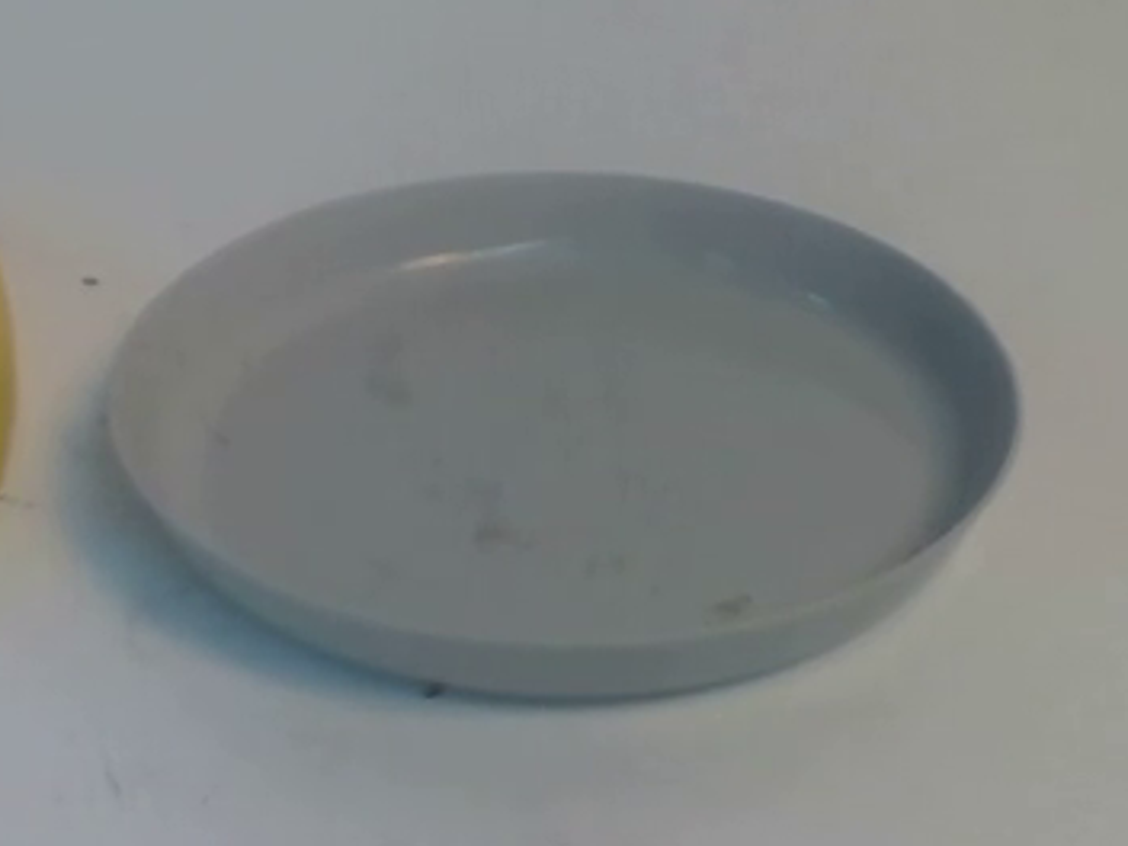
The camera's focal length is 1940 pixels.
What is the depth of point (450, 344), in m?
0.455
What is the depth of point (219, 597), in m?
0.385
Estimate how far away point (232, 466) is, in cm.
41.3
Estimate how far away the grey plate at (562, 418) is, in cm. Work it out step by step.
Real size ~ 18.8 cm
Edge pixels: (110, 437), (1014, 437)
Size in pixels = 1014 - 110 = 904 px
Depth = focal length * real size / size in pixels = 1940 * 18.8 / 904 = 40.3 cm
